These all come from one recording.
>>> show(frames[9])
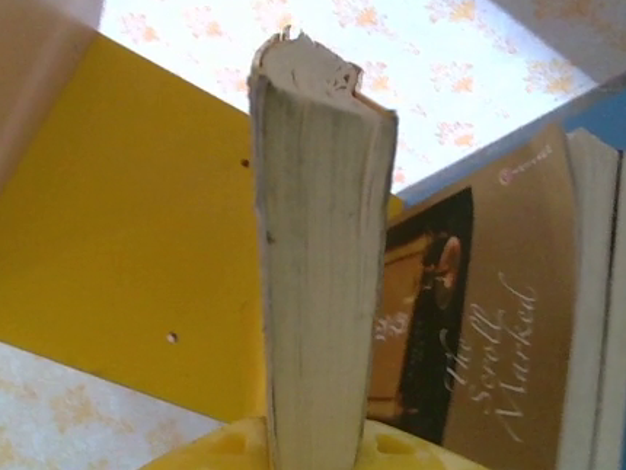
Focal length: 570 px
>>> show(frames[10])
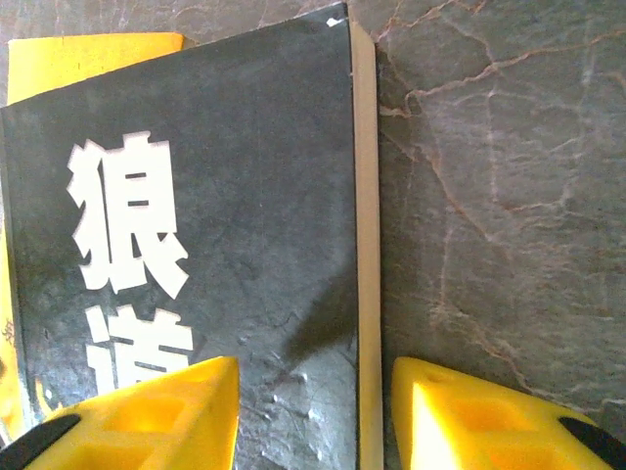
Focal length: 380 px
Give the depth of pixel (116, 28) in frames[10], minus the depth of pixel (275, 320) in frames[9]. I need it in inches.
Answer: 3.9 inches
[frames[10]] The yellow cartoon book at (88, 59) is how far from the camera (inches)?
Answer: ~5.7 inches
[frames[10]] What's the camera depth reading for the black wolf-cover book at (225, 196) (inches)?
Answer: ~3.6 inches
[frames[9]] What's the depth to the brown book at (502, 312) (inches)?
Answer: ~9.4 inches
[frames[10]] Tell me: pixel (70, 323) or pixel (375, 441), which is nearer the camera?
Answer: Pixel (375, 441)
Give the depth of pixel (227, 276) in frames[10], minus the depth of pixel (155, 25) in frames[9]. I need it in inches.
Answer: -22.4 inches
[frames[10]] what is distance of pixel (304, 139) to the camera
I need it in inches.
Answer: ~3.2 inches
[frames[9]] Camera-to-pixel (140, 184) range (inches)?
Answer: ~14.2 inches
